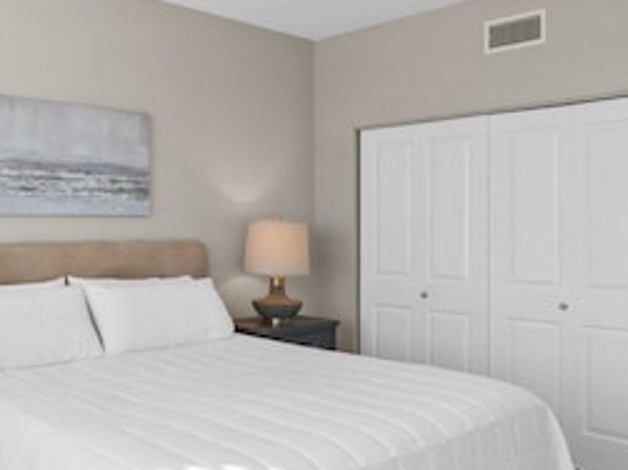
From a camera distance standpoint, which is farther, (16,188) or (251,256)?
(251,256)

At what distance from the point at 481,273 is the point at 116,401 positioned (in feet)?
8.82

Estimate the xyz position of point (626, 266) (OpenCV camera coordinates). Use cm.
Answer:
(151, 16, 401)

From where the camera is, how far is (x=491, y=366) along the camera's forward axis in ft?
14.6

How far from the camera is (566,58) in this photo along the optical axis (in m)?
4.13

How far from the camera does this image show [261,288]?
4.77 meters

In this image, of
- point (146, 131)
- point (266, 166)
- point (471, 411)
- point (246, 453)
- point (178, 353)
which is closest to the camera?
point (246, 453)

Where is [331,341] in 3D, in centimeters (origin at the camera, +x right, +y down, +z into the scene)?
(7, 66, 454)

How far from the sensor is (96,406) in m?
2.30

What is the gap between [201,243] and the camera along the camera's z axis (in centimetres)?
432

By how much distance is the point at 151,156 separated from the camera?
4.04 metres

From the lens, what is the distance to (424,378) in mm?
2816

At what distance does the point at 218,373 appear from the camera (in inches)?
114

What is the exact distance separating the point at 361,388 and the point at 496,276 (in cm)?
200

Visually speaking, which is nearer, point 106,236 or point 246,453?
point 246,453

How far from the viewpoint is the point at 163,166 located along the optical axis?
13.6 ft

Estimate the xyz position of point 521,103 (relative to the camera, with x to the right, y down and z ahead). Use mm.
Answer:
(1093, -727, 4276)

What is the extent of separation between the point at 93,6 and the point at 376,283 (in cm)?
254

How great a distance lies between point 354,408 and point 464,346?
2.31 m

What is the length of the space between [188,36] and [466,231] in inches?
80.3

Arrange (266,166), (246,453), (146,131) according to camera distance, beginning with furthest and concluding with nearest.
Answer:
(266,166)
(146,131)
(246,453)

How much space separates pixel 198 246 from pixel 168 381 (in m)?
1.61
